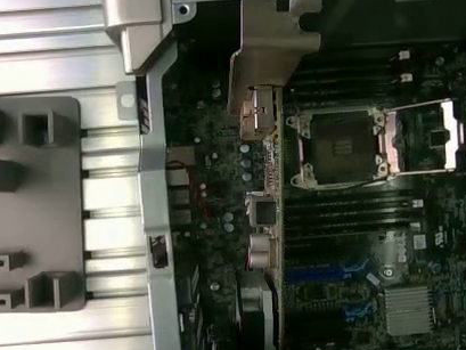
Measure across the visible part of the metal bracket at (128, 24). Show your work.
Real size ≈ 4.1 cm
Edges: (105, 26), (171, 21)
Size in pixels = √((171 − 105)² + (26 − 21)²) = 66 px
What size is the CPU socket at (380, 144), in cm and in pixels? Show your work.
Real size ≈ 13.9 cm
Edges: (299, 151), (462, 138)
Size in pixels = √((462 − 299)² + (151 − 138)²) = 164 px
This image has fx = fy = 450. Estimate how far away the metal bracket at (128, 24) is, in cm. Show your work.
Depth = focal length × real size ÷ size in pixels = 450 × 4.1 ÷ 66 = 28.0 cm
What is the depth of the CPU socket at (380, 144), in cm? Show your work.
Depth = focal length × real size ÷ size in pixels = 450 × 13.9 ÷ 164 = 38.1 cm
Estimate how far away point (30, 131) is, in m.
0.403
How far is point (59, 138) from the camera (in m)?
0.412
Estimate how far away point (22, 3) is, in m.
0.437
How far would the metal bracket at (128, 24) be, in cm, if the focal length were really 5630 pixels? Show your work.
Depth = focal length × real size ÷ size in pixels = 5630 × 4.1 ÷ 66 = 349.7 cm
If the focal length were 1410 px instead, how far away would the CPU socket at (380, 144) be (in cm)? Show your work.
Depth = focal length × real size ÷ size in pixels = 1410 × 13.9 ÷ 164 = 119.5 cm
